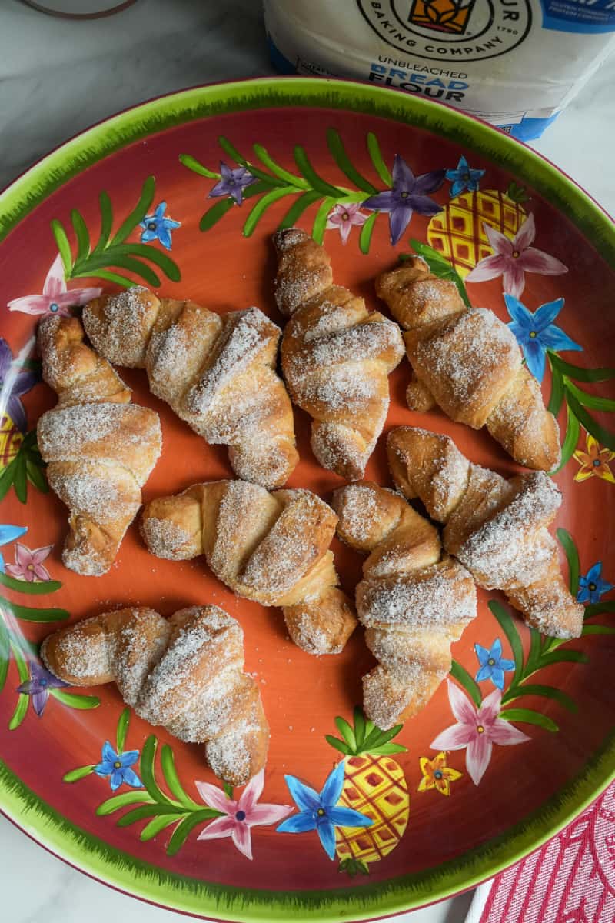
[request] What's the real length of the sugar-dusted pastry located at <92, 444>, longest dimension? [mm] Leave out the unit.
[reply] 115
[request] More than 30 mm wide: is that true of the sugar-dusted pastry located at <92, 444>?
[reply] Yes.
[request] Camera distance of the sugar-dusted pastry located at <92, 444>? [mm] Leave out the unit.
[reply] 499
